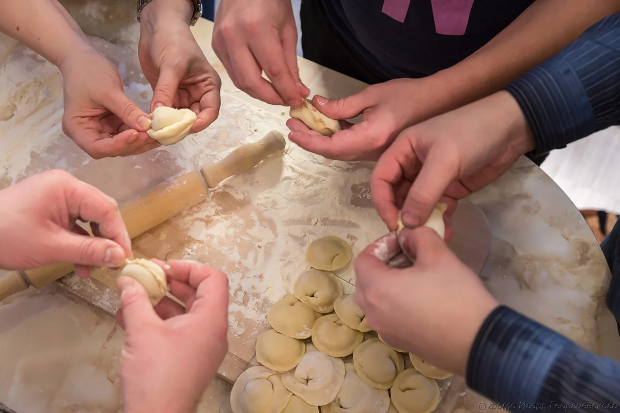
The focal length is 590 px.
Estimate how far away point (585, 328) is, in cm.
56.9
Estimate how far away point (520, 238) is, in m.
0.621
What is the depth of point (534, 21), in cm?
54.9
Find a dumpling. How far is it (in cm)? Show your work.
Location: (317, 289)
Edge pixels: (295, 280), (337, 297)
Apparent span = sqrt((337 - 295)^2 + (297 - 280)^2) = 45 px
True span ≈ 4.4 cm
Distance from the camera = focal length * true span / apparent span = 590 * 4.4 / 45 = 57.7 cm
